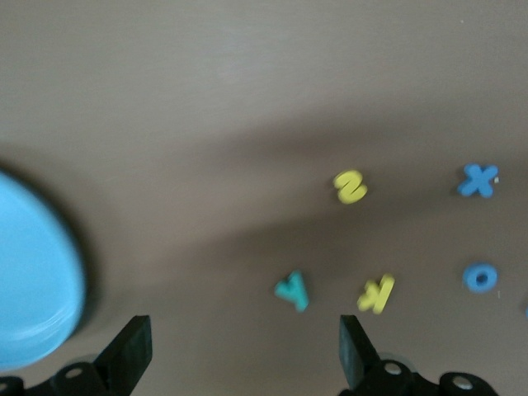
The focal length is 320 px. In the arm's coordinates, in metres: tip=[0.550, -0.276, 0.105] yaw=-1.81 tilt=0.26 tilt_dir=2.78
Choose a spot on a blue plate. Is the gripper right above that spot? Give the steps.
Blue plate: pixel (43, 288)
Spot straight below the gripper: (258, 229)
Offset right in the image ≈ -0.193 m
Offset up in the image ≈ -0.050 m
Image right, in the arm's axes = (cos(yaw), sin(yaw)) = (cos(-1.81), sin(-1.81)) = (-0.237, -0.972)
Image up, in the arm's axes = (-sin(yaw), cos(yaw)) = (0.972, -0.237)
Move = offset right · image right + offset up · image up = -0.193 · (-0.237, -0.972) + (-0.050) · (0.972, -0.237) = (-0.003, 0.199) m
Goal = tip + move = (0.550, -0.276) + (-0.003, 0.199) = (0.547, -0.077) m
Distance to move = √((-0.003)² + 0.199²) = 0.199 m
Lined up (within 0.02 m)? 0.199 ≥ 0.02, so no
